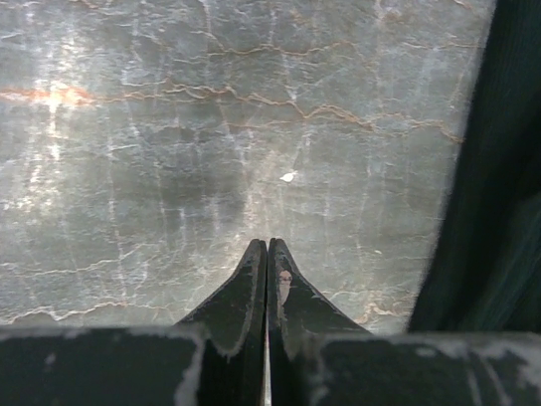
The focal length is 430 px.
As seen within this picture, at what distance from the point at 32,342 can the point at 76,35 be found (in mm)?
139

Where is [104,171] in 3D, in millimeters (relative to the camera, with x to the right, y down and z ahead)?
(-62, -12, 160)

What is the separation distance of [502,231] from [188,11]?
180 mm

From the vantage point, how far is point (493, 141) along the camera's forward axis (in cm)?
20.1

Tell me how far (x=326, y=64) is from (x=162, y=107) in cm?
6.6

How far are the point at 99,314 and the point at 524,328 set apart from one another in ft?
0.725

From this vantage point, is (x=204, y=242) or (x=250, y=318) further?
(x=204, y=242)

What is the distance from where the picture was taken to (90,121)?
0.154 metres

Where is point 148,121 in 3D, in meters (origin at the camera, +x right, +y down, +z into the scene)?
(-0.045, -0.030, 0.159)

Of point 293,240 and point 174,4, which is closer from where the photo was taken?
point 174,4

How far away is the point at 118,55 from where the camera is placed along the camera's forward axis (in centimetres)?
15.0

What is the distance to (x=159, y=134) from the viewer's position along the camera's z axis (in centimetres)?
16.1

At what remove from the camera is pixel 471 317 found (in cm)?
22.4

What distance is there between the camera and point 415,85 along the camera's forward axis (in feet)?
0.595

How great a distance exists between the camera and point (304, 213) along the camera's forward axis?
185 mm

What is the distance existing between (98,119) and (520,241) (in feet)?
0.673

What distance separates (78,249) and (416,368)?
0.520 feet

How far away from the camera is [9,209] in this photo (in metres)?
0.155

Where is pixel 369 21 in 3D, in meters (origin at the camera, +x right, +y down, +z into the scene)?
(0.039, -0.072, 0.169)

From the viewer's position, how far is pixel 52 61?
145 mm

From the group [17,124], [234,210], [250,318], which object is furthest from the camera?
[234,210]

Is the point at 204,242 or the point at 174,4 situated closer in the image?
the point at 174,4

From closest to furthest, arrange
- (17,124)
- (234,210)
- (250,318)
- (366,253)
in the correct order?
(250,318), (17,124), (234,210), (366,253)
